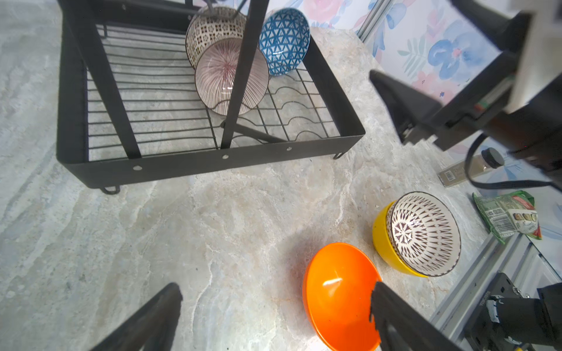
Suppose a half-photo thumbnail must include the part of the dish rack located at [166, 140]. Which half, left or right, should it show?
=> left
Would you be wrong to say the yellow bowl located at [381, 240] is in neither the centre nor the right of the picture?
=> yes
